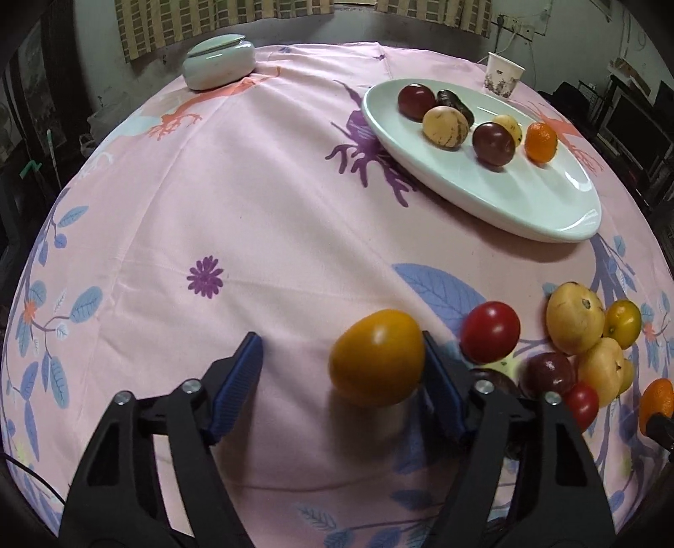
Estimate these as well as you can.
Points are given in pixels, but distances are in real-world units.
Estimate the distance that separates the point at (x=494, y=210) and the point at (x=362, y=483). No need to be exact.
0.16m

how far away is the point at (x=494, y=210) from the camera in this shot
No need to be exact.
0.13m

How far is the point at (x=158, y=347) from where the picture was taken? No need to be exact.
0.11m

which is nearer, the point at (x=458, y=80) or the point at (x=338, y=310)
The point at (x=338, y=310)

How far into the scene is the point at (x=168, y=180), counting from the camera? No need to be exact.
0.19m

